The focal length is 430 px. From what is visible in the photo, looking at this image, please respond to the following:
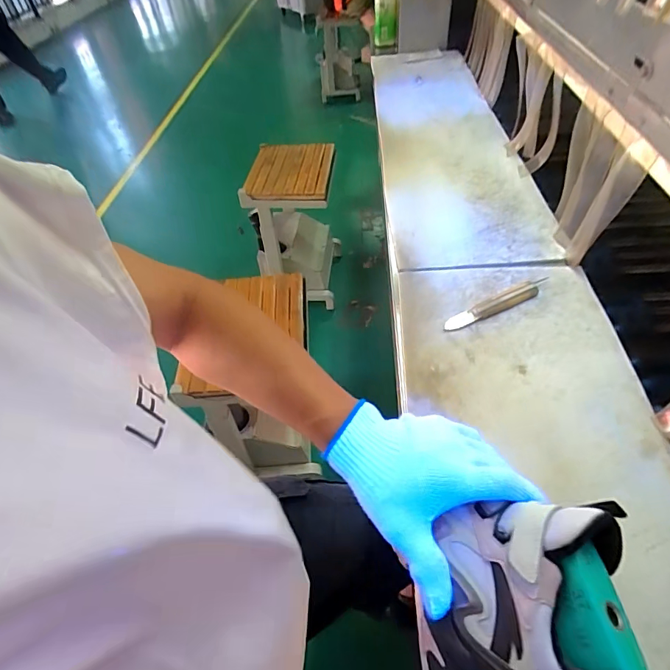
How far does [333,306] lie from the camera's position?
1756 mm

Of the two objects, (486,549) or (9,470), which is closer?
(9,470)

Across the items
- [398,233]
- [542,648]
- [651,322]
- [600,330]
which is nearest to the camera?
[542,648]

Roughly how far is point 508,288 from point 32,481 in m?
0.649

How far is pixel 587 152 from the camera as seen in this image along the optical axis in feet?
2.257

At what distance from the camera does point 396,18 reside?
1540mm

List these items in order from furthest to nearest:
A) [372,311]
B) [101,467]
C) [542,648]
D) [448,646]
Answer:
1. [372,311]
2. [448,646]
3. [542,648]
4. [101,467]

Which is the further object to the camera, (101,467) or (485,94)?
(485,94)

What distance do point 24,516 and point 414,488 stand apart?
26.3 cm

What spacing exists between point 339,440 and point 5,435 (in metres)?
0.243

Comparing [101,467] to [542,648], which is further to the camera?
[542,648]

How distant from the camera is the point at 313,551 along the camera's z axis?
0.583 metres

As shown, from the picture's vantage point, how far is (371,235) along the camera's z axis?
2.168m

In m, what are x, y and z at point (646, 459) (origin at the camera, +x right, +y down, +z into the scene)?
(0.349, 0.140, 0.485)

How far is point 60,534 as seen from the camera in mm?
209

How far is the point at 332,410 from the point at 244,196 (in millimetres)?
1166

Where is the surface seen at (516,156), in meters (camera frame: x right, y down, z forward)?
(0.405, -0.398, 0.965)

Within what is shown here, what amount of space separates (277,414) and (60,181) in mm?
261

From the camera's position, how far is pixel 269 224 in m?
1.543

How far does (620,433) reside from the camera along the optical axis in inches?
19.97

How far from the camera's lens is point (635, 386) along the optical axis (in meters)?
0.540

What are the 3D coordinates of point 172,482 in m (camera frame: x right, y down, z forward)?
(-0.109, 0.099, 0.290)

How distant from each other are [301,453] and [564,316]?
0.745m
